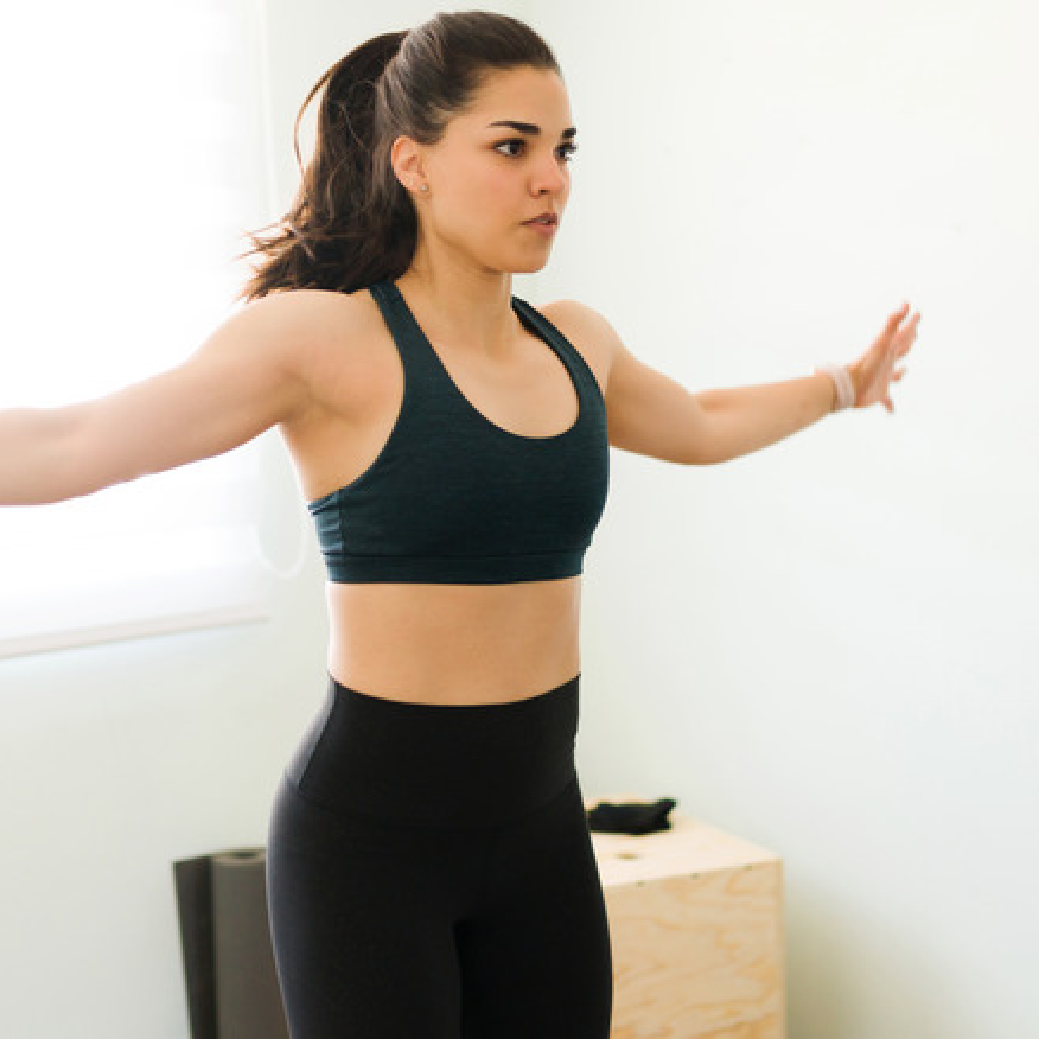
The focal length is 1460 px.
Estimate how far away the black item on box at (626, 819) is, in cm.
257.8
